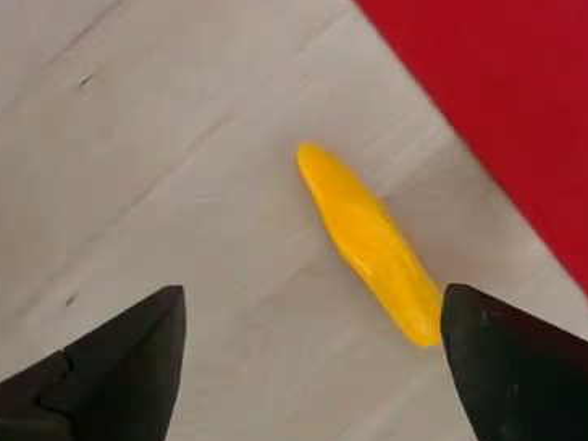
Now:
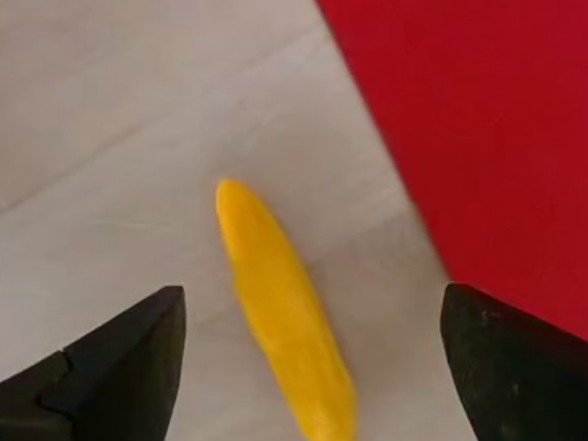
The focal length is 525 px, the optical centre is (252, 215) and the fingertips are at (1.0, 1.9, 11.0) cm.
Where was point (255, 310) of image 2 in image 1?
[347, 242]
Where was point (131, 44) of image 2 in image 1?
[206, 53]
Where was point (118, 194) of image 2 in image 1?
[218, 174]
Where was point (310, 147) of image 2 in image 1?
[364, 105]
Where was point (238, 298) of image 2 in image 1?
[331, 236]
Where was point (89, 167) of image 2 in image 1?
[191, 158]
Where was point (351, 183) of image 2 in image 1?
[403, 127]
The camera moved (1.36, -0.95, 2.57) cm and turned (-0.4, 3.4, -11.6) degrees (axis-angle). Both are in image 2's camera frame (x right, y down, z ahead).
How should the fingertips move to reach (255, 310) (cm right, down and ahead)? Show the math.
Match in image 1: (347, 242)
Lens distortion: small
Without the rotation = (347, 242) rotated by (0.4, -3.4, 11.6) degrees = (308, 253)
Disparity in y = 253 - 310 = -57 px
Pixels from centre = 253 - 215 = 38 px
Depth = (focal length × move down - pixels from centre × move ahead) / disparity = (525 × (-0.95) - 38 × 2.57) / (-57) = (-498.75 - 97.66) / (-57) = -596.41 / (-57) = 10.5 cm
Right of the camera = (x - centre x) × depth / focal length = (255 - 252) × 10.5 / 525 = 0.1 cm
Down from the camera = (y - centre y) × depth / focal length = (310 - 215) × 10.5 / 525 = 1.9 cm
From the fingertips = (right, down, depth) - fingertips = (0.1, 1.9, 10.5) - (1.0, 1.9, 11.0) = (-0.9, 0.0, -0.5) cm
Would the fingertips close on that exact spot? yes
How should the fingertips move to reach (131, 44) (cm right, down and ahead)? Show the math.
Match in image 1: (206, 53)
Lens distortion: small
Without the rotation = (206, 53) rotated by (0.4, -3.4, 11.6) degrees = (209, 39)
Disparity in x = 209 - 131 = 78 px
Pixels from centre = 209 - 252 = -43 px
Depth = (focal length × move right - pixels from centre × move ahead) / disparity = (525 × 1.36 - (-43) × 2.57) / 78 = (714 - (-110.51)) / 78 = 824.51 / 78 = 10.6 cm
Right of the camera = (x - centre x) × depth / focal length = (131 - 252) × 10.6 / 525 = -2.4 cm
Down from the camera = (y - centre y) × depth / focal length = (44 - 215) × 10.6 / 525 = -3.5 cm
From the fingertips = (right, down, depth) - fingertips = (-2.4, -3.5, 10.6) - (1.0, 1.9, 11.0) = (-3.4, -5.4, -0.4) cm
Would the fingertips close on that exact spot? no
